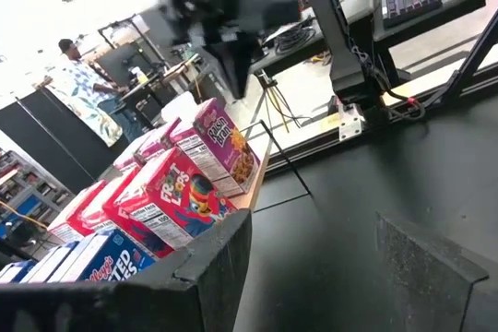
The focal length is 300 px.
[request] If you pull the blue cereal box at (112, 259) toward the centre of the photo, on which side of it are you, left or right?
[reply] right
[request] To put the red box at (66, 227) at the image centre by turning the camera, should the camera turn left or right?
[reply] left
